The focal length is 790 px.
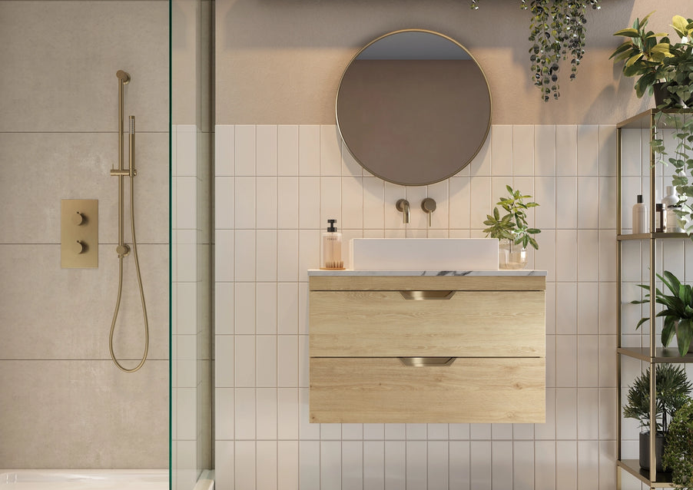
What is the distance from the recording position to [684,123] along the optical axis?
10.1 feet

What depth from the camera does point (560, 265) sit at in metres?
3.38

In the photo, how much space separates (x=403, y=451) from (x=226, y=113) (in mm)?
1610

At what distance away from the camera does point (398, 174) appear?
3318 mm

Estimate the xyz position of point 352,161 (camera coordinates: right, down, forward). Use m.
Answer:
(0.02, -0.35, 3.33)

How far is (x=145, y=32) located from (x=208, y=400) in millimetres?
1503

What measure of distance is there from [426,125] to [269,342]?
44.3 inches

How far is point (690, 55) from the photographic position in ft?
10.0

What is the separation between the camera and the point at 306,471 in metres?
3.37

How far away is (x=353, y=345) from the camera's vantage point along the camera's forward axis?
9.47 ft

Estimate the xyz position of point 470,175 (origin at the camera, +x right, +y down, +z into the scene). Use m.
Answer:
(0.52, -0.30, 3.36)

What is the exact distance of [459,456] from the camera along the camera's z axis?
3.39 meters

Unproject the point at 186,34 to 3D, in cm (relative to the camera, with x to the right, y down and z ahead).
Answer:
(-55, -72, 264)

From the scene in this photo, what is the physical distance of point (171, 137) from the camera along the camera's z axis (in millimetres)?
2379

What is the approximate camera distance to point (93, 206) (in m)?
3.05

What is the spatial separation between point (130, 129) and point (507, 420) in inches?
70.5

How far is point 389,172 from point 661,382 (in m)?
1.37

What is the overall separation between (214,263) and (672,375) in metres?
1.91
